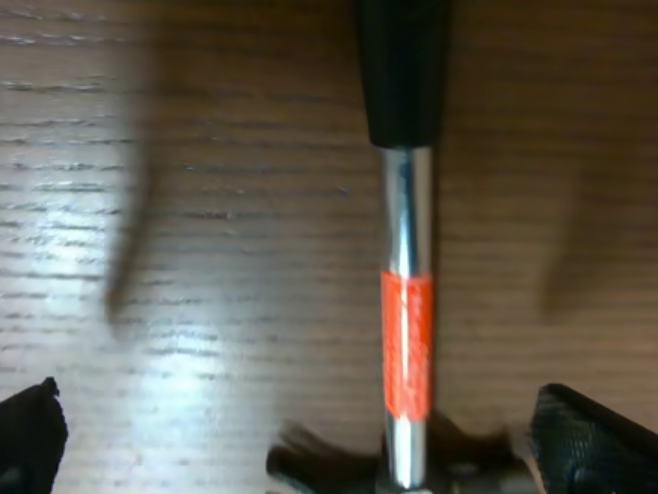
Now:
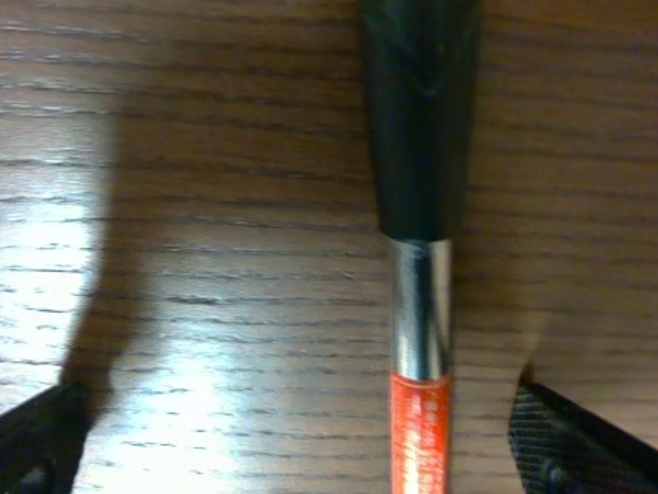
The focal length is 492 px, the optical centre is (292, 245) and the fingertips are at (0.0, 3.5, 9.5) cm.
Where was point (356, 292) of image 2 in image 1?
[353, 204]
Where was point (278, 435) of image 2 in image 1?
[283, 344]
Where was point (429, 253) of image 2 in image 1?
[412, 158]
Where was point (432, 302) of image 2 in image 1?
[416, 203]
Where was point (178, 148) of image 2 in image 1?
[194, 74]
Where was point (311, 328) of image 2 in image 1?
[312, 239]
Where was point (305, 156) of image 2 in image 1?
[305, 81]
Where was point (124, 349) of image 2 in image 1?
[145, 263]
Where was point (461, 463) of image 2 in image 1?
[446, 364]
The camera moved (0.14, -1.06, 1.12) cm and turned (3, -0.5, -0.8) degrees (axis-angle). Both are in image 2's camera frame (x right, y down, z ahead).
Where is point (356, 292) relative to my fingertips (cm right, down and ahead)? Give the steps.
Same point in image 1: (353, 204)
Lens distortion: small
With the camera's turn undone = (353, 204) rotated by (-3, 0.5, 0.8) degrees = (358, 231)
Shift in y = 231 - 292 = -61 px
Pixels from centre = 231 - 245 = -14 px
Depth = (focal length * move down - pixels from centre * move ahead) / shift = (492 * (-1.06) - (-14) * 1.12) / (-61) = (-521.52 - (-15.68)) / (-61) = -505.84 / (-61) = 8.3 cm
Right of the camera = (x - centre x) * depth / focal length = (356 - 292) * 8.3 / 492 = 1.1 cm
Down from the camera = (y - centre y) * depth / focal length = (292 - 245) * 8.3 / 492 = 0.8 cm
From the fingertips = (right, down, depth) - fingertips = (1.1, 0.8, 8.3) - (0.0, 3.5, 9.5) = (1.1, -2.7, -1.2) cm
Between the fingers? no
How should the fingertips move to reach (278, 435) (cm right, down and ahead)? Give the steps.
Same point in image 1: (283, 344)
Lens distortion: small
With the camera's turn undone = (283, 344) rotated by (-3, 0.5, 0.8) degrees = (286, 371)
Shift in y = 371 - 435 = -64 px
Pixels from centre = 371 - 245 = 126 px
Depth = (focal length * move down - pixels from centre * move ahead) / shift = (492 * (-1.06) - 126 * 1.12) / (-64) = (-521.52 - 141.12) / (-64) = -662.64 / (-64) = 10.4 cm
Right of the camera = (x - centre x) * depth / focal length = (278 - 292) * 10.4 / 492 = -0.3 cm
Down from the camera = (y - centre y) * depth / focal length = (435 - 245) * 10.4 / 492 = 4.0 cm
From the fingertips = (right, down, depth) - fingertips = (-0.3, 4.0, 10.4) - (0.0, 3.5, 9.5) = (-0.3, 0.5, 0.9) cm
Between the fingers? maybe
